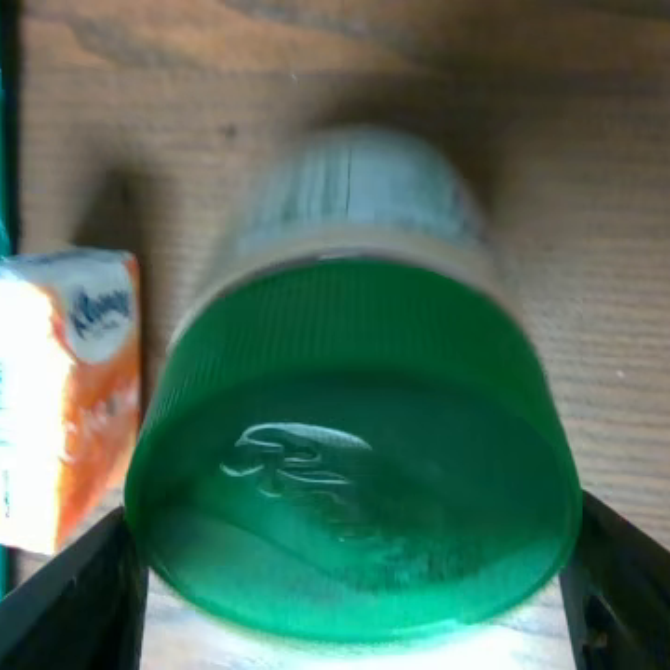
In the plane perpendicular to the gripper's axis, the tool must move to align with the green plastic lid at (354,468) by 0.2 cm to the right and 2.1 cm up.
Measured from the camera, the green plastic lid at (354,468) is 8.2 cm away.
